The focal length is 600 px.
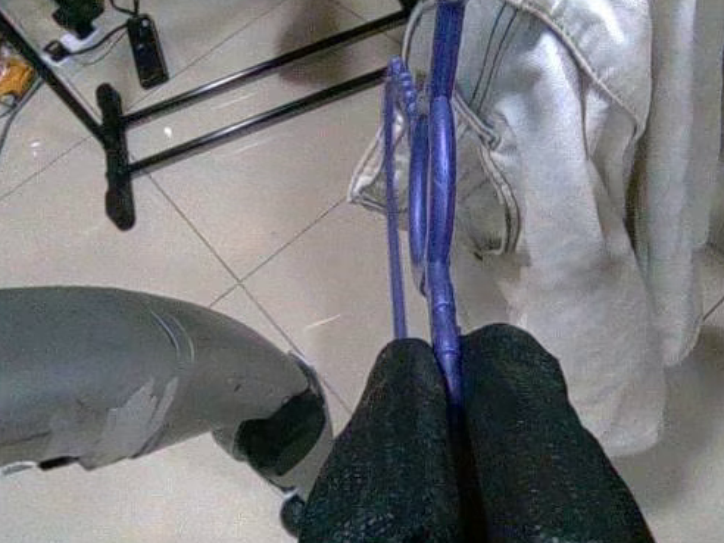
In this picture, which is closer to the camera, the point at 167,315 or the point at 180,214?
the point at 167,315

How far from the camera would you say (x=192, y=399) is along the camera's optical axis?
0.37 m

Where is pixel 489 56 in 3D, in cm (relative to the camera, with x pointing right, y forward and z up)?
(6.1, 28.3, 10.3)

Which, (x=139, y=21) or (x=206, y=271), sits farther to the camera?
(x=139, y=21)

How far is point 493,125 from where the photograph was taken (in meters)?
0.30

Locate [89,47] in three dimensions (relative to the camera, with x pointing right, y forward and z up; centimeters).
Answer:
(-65.5, 148.1, 53.7)

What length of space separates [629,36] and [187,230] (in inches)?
38.02

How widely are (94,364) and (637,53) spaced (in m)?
0.30

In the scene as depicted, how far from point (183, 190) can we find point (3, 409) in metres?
0.96

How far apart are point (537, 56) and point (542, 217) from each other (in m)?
0.08

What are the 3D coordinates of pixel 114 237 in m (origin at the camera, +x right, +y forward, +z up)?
(-0.474, 1.161, 0.063)

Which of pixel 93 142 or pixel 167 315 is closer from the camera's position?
pixel 167 315

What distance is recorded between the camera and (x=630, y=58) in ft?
0.89

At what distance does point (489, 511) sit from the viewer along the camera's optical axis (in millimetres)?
61

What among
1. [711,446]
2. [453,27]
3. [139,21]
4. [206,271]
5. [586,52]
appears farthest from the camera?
[139,21]

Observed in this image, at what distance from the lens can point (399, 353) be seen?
0.280 ft

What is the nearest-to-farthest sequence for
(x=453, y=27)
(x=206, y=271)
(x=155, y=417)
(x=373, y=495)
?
1. (x=373, y=495)
2. (x=453, y=27)
3. (x=155, y=417)
4. (x=206, y=271)

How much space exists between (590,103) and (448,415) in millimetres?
251

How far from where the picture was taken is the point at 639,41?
0.27m

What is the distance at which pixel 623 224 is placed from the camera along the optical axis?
341 millimetres

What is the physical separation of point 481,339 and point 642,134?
0.915ft

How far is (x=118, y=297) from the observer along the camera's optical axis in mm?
349

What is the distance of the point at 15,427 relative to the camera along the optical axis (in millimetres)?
269
